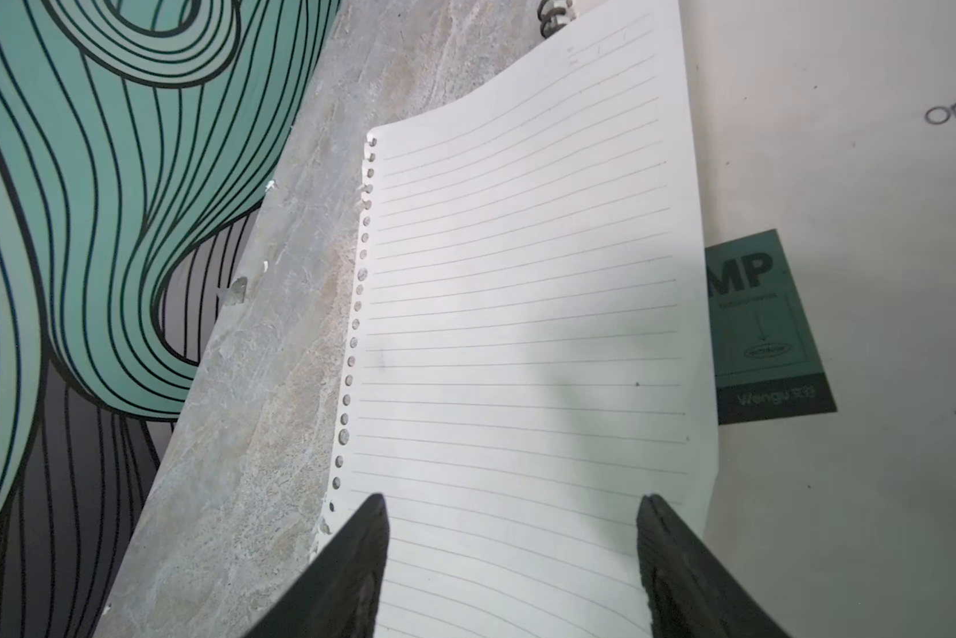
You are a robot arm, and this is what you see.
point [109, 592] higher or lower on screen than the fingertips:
lower
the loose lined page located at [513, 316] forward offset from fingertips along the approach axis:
0.09 m
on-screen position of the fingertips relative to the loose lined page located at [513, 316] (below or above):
below
